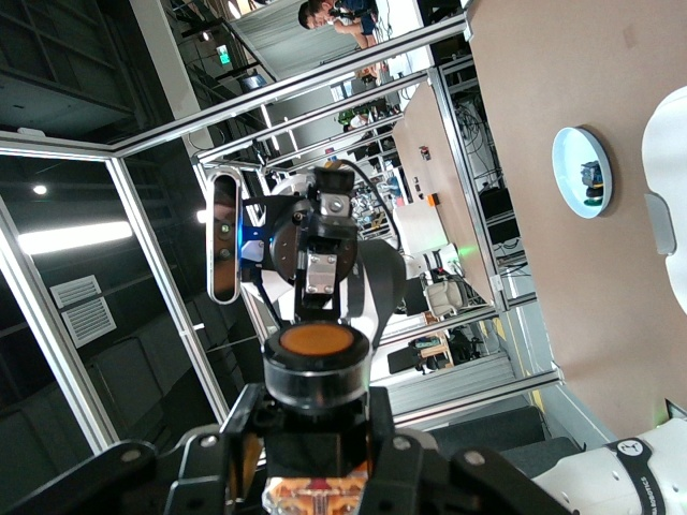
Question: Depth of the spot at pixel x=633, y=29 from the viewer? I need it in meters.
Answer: About 0.58 meters

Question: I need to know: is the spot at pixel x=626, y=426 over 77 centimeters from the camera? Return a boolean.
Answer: True

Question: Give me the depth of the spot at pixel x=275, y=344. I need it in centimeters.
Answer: About 13 centimeters

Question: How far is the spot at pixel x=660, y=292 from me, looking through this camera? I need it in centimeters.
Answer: About 70 centimeters

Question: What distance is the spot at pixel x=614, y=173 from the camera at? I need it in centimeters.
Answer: About 73 centimeters

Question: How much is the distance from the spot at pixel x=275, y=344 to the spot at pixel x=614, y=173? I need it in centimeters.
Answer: About 79 centimeters

